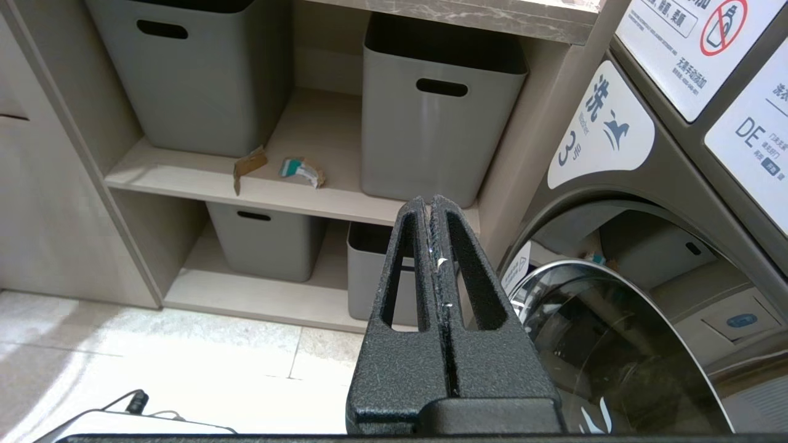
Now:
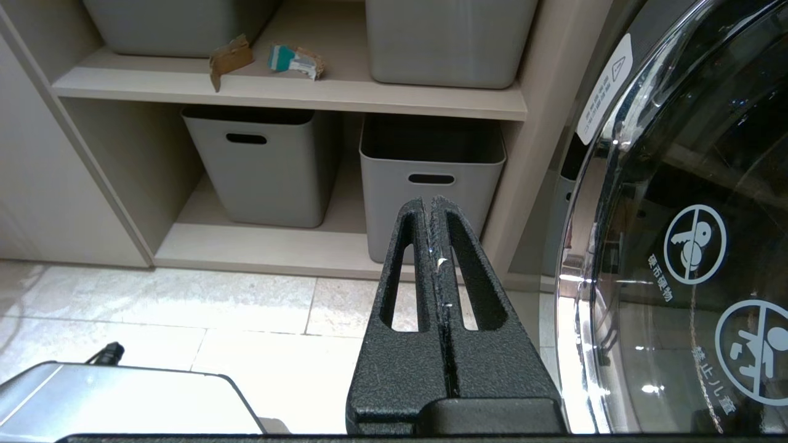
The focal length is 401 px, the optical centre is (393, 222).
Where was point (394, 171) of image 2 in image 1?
[373, 259]
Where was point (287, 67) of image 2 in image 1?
[294, 172]
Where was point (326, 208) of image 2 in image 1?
[314, 266]
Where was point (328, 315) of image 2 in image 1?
[310, 361]
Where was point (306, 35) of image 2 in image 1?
[310, 136]
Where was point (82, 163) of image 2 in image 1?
[118, 233]
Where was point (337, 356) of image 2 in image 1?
[314, 399]
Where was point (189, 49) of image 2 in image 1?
[215, 150]
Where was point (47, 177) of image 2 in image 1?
[85, 239]
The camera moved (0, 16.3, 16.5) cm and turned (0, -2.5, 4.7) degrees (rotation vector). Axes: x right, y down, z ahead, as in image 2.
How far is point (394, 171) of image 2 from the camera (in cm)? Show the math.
In image 1: (373, 259)
Lens distortion: small
With the camera's turn undone = (373, 259) rotated by (0, 2.5, -4.7) degrees = (394, 260)
Shift in y = 260 - 171 = 89 px
Pixels from centre = 260 - 222 = 38 px
Depth = (focal length * move down - pixels from centre * move ahead) / shift = (401 * 16.3 - 38 * 16.5) / 89 = (6536.3 - 627) / 89 = 5909.3 / 89 = 66.4 cm
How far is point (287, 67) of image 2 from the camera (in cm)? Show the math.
In image 1: (294, 172)
Lens distortion: small
With the camera's turn undone = (294, 172) rotated by (0, 2.5, -4.7) degrees = (309, 180)
Shift in y = 180 - 67 = 113 px
Pixels from centre = 180 - 222 = -42 px
Depth = (focal length * move down - pixels from centre * move ahead) / shift = (401 * 16.3 - (-42) * 16.5) / 113 = (6536.3 - (-693)) / 113 = 7229.3 / 113 = 64.0 cm
